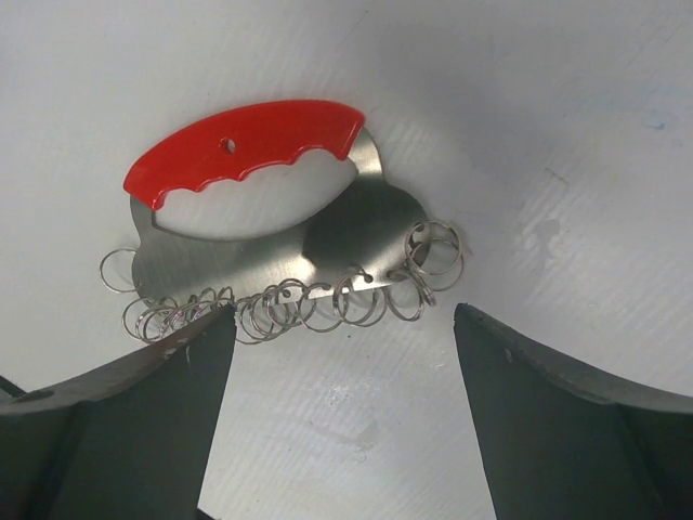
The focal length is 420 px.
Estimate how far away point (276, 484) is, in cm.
23.9
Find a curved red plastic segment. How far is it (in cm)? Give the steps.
Position in the image: (232, 143)
Opposite edges: (233, 109), (250, 173)
Span in pixels = sqrt((250 - 233)**2 + (173 - 109)**2) = 66 px
True span ~ 2.7 cm
Depth = focal length * true span / span in pixels = 420 * 2.7 / 66 = 17.2 cm
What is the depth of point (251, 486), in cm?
24.4
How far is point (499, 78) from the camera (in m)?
0.155
